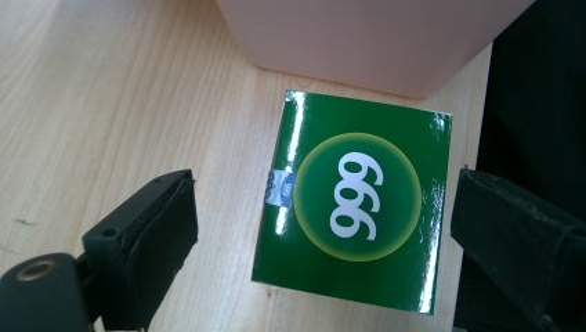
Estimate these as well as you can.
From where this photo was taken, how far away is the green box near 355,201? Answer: 128 mm.
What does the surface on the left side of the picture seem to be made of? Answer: Light-coloured wood
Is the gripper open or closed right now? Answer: The gripper is open, with its two fingers spread wide apart.
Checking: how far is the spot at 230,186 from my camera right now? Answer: 210 mm.
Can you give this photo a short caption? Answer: Robot gripper above a green box
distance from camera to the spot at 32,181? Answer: 219 mm.
